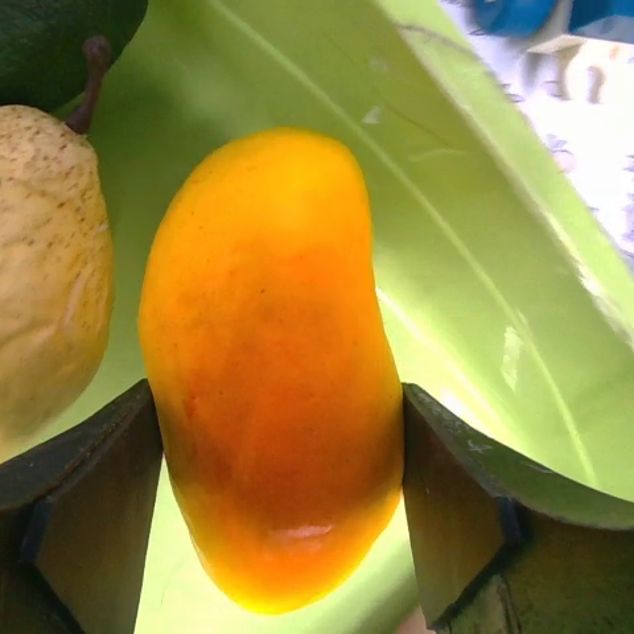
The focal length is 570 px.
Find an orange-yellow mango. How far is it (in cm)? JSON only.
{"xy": [272, 377], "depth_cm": 11.2}
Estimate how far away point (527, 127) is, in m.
0.104
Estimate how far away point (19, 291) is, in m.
0.108
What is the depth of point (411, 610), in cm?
20.8
